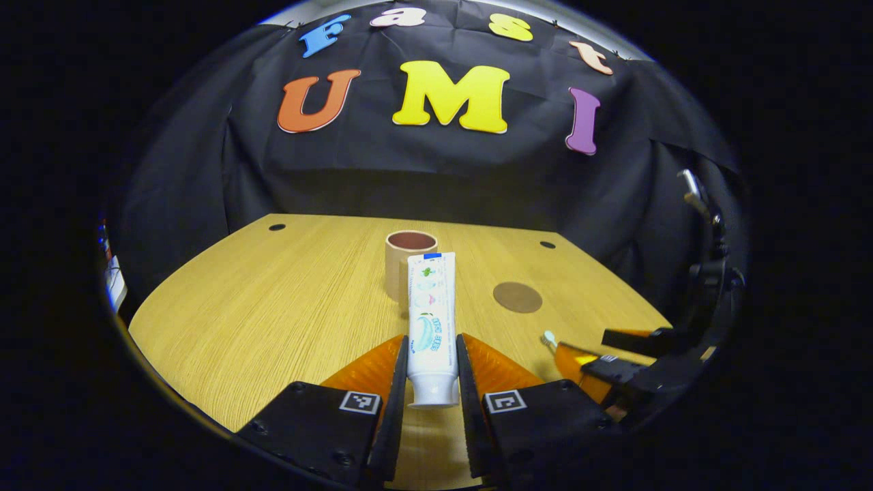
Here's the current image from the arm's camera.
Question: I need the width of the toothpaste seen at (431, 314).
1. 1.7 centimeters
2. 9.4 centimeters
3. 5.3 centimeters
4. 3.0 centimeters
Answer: 4

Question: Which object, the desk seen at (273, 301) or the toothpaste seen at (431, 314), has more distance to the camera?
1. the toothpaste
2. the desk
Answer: 2

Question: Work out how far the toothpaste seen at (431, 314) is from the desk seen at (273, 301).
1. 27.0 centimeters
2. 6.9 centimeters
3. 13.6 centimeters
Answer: 1

